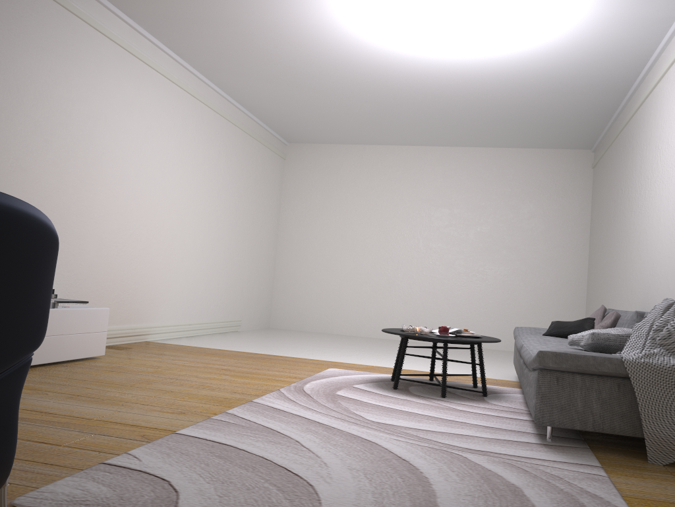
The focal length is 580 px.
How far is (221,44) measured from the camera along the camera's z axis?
616 centimetres

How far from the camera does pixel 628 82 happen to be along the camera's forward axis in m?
6.32

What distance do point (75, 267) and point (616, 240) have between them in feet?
19.3

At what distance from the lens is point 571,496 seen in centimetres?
224

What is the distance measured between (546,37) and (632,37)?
29.3 inches

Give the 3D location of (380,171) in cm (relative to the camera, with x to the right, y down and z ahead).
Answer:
(32, -138, 980)

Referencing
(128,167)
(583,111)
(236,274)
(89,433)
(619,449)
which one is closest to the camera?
(89,433)

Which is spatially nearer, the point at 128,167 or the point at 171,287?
the point at 128,167

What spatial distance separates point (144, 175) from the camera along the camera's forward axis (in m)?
6.19

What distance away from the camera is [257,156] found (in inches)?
355

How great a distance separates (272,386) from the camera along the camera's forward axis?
420cm

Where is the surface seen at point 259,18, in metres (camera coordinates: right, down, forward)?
(-0.95, -2.21, 5.48)

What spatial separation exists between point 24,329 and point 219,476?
1636mm

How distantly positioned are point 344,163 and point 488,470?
310 inches

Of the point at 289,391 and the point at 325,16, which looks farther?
the point at 325,16

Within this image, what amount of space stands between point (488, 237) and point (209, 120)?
15.1 ft

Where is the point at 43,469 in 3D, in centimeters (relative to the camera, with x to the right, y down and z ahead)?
(-114, 78, 211)

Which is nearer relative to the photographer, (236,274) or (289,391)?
(289,391)

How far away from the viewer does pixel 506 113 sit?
7686 millimetres

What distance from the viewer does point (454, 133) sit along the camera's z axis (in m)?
8.77

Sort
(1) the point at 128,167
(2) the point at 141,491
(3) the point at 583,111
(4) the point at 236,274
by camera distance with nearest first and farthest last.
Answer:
(2) the point at 141,491 → (1) the point at 128,167 → (3) the point at 583,111 → (4) the point at 236,274

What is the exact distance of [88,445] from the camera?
243 centimetres

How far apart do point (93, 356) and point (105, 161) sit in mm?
1901
